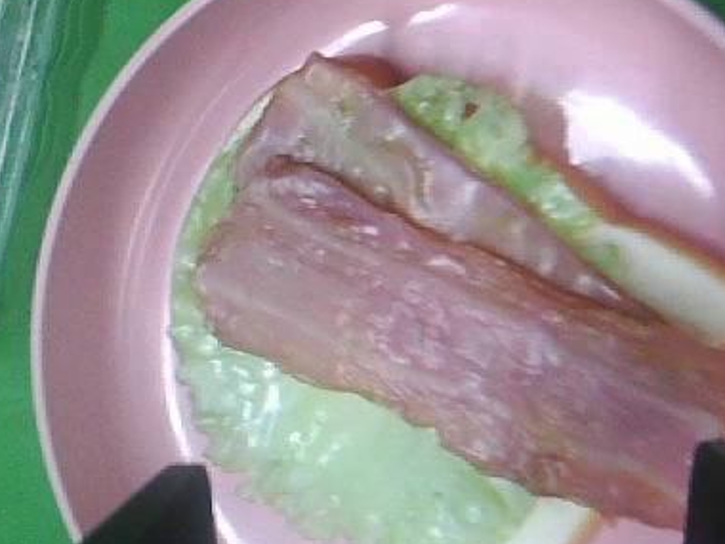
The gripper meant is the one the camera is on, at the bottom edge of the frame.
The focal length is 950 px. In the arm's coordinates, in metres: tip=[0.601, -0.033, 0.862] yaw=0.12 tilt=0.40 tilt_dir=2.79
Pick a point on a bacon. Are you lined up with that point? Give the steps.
Bacon: at (577, 399)
Where the gripper would land: (576, 350)
Gap right in the picture ≈ 0.001 m
Gap up in the picture ≈ -0.010 m
Picture right, in the arm's axes = (cos(yaw), sin(yaw)) = (cos(0.12), sin(0.12)) = (0.993, 0.120)
Picture up, in the arm's axes = (-sin(yaw), cos(yaw)) = (-0.120, 0.993)
Move = gap right × picture right + gap up × picture up = 0.001 × (0.993, 0.120) + (-0.010) × (-0.120, 0.993) = (0.002, -0.010) m
Target = tip + move = (0.601, -0.033) + (0.002, -0.010) = (0.603, -0.043) m
Length of the move = √(0.002² + (-0.010)²) = 0.010 m
Lined up (within 0.02 m)? 0.010 < 0.02, so yes
